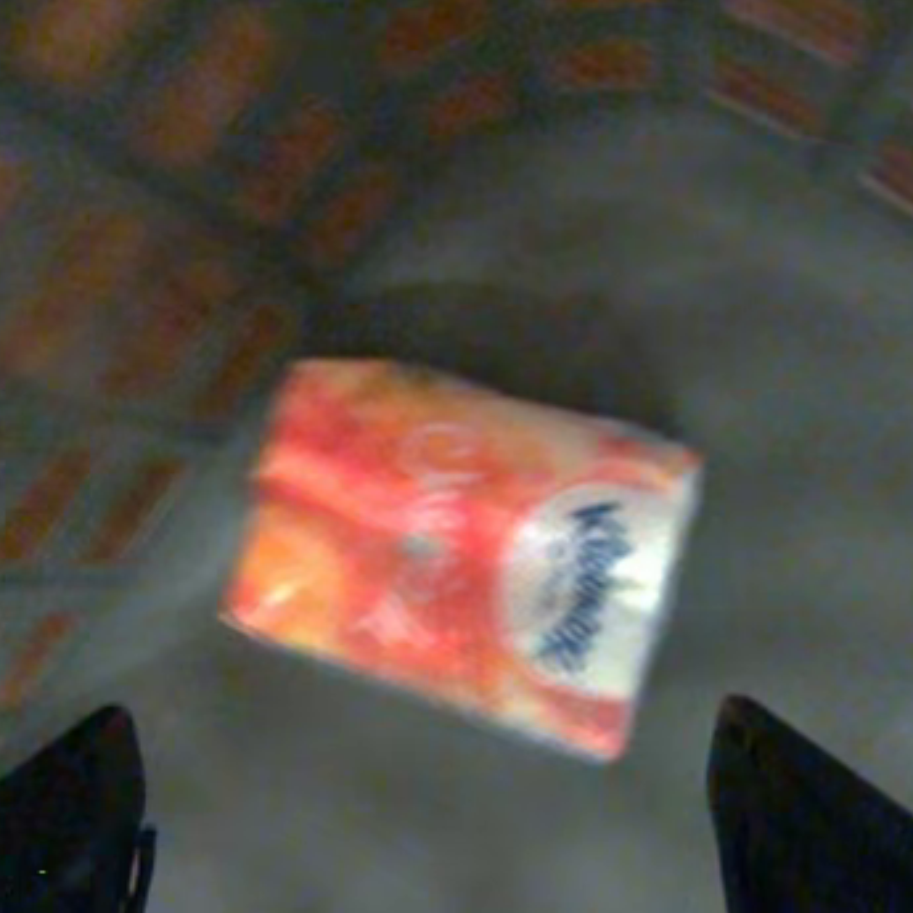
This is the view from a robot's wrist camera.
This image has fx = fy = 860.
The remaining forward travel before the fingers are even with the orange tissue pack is 0.056 meters.
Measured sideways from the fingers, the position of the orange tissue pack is 0.008 meters right.
